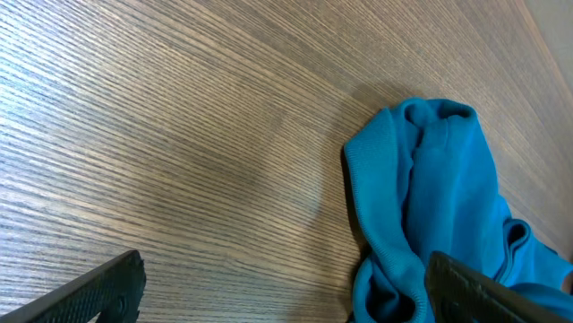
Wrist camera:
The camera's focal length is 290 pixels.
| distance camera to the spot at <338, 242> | 0.217 meters |
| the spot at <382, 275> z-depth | 0.204 meters |
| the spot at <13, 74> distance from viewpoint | 0.117 meters |
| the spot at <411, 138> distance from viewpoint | 0.213 meters |
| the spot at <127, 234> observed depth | 0.142 meters |
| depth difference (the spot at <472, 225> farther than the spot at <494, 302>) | 0.165 meters |
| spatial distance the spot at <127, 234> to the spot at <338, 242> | 0.141 meters |
